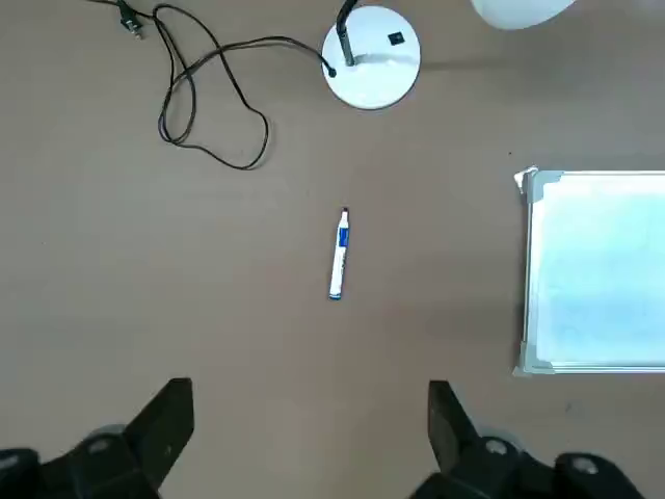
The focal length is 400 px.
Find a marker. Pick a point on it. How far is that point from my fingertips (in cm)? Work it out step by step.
Where the fingertips would meet: at (312, 386), depth ~ 15.6 cm
Marker: at (343, 228), depth ~ 59.2 cm
Forward = object depth - fingertip depth = 59.2 - 15.6 = 43.6 cm
Right of the fingertips ~ 2.2 cm
Down from the fingertips ~ -9.0 cm
Total distance = sqrt(forward**2 + right**2 + down**2) = sqrt(43.6**2 + 2.2**2 + (-9.0)**2) = 44.6 cm
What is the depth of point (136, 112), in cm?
59.8
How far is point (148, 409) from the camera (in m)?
0.12
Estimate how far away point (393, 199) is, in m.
0.59
